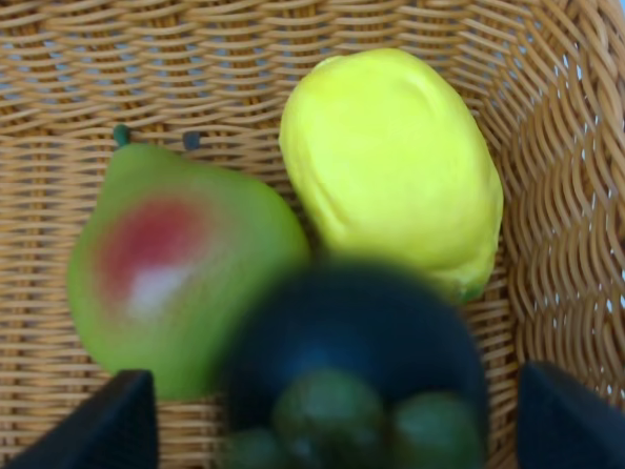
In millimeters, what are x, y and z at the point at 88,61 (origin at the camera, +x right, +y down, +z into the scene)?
(-84, -65, 242)

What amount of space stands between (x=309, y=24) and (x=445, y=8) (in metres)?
0.049

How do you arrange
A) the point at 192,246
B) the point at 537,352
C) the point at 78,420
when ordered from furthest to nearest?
the point at 537,352
the point at 192,246
the point at 78,420

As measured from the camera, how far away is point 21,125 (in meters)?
0.271

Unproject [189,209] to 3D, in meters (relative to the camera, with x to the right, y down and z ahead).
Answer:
(-0.036, -0.007, 0.185)

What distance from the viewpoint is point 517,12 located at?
0.226 metres

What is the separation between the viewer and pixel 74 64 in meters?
0.243

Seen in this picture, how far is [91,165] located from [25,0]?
0.075 metres

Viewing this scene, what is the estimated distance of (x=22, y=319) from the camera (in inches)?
9.90

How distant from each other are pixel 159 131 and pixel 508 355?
0.556ft

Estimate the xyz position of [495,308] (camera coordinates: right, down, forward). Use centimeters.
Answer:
(7.0, 2.9, 24.4)

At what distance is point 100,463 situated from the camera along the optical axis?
0.106m

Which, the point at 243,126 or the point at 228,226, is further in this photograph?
the point at 243,126

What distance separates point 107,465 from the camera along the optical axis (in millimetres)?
108

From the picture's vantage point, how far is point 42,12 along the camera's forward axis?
22.0 centimetres

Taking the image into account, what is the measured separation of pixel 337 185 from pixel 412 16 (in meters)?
0.081

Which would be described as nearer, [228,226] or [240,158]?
[228,226]

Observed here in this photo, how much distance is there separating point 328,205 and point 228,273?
0.130 feet

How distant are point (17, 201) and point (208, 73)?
0.098 meters

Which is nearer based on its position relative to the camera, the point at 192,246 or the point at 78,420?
the point at 78,420

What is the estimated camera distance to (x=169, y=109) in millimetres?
268

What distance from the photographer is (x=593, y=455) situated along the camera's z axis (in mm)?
107

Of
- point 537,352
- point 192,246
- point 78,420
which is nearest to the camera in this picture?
point 78,420
